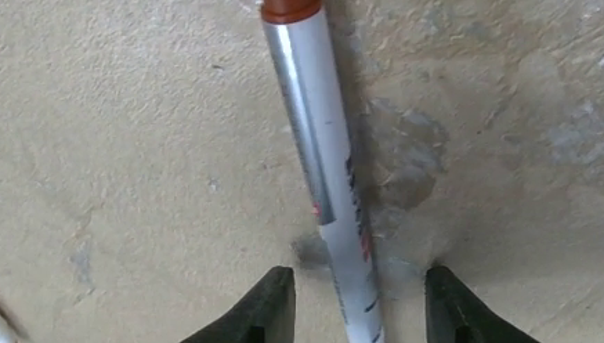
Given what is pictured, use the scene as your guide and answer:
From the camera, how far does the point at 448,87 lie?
0.112 metres

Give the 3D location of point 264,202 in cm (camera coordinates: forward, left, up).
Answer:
(14.3, 0.8, -0.8)

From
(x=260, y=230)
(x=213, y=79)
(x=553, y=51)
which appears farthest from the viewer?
(x=260, y=230)

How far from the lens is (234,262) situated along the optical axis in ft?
0.523

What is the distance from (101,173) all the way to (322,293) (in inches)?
2.49

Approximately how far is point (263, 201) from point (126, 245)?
0.150 feet

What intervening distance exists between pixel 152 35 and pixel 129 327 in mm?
106

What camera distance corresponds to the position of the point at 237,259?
0.520ft

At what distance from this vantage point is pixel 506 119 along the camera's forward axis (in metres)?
0.113

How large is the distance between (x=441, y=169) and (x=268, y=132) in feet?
0.123

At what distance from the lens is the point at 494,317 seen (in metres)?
0.103

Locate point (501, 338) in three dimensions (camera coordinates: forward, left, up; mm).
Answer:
(93, -32, -27)

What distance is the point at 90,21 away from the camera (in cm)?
12.2

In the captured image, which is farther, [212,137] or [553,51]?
[212,137]

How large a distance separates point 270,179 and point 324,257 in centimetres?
2.7

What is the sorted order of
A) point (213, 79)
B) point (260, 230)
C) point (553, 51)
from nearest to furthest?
point (553, 51) < point (213, 79) < point (260, 230)

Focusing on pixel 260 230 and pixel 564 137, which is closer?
pixel 564 137

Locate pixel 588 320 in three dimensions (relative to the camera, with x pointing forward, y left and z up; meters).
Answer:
(0.143, -0.073, -0.038)

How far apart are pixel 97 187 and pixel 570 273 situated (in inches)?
4.58

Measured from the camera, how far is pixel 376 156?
0.127m

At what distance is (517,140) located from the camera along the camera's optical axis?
11.6 cm

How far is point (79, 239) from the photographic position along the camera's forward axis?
168 mm
